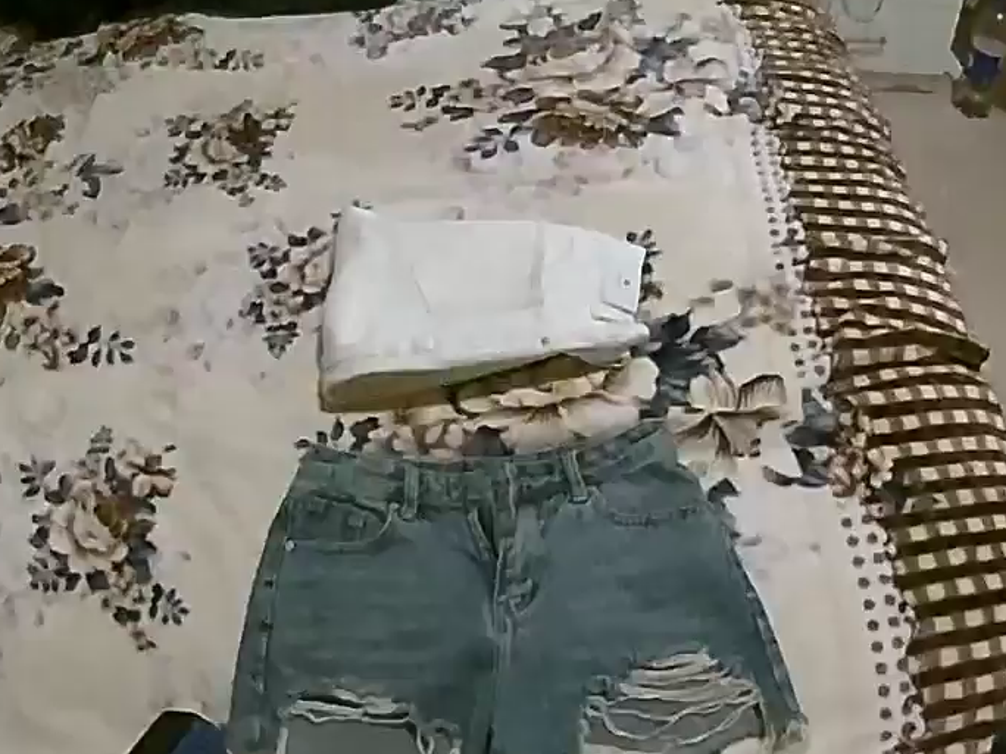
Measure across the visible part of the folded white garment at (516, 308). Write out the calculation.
True size ≈ 32.6 cm
Edges: (322, 308), (639, 308)
Size in pixels = 639 - 322 = 317 px
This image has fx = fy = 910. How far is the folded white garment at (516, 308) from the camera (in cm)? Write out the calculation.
Distance from the camera = focal length · true size / size in pixels = 910 · 32.6 / 317 = 93.6 cm
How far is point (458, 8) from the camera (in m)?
1.33
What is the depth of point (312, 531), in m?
0.81
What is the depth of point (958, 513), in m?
0.80
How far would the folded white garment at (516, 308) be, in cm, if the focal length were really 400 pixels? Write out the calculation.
Distance from the camera = focal length · true size / size in pixels = 400 · 32.6 / 317 = 41.1 cm
